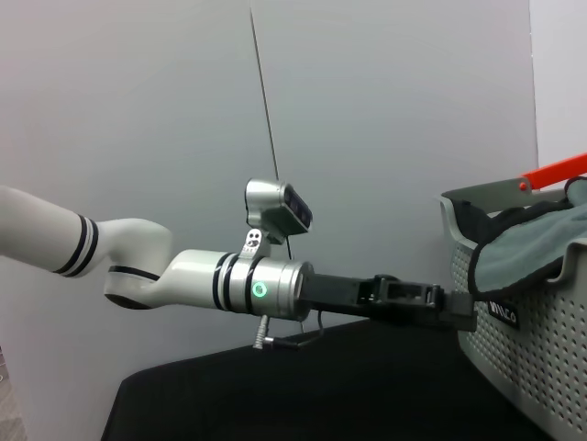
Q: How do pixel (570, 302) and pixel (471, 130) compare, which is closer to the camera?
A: Pixel (570, 302)
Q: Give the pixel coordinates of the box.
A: (541, 368)
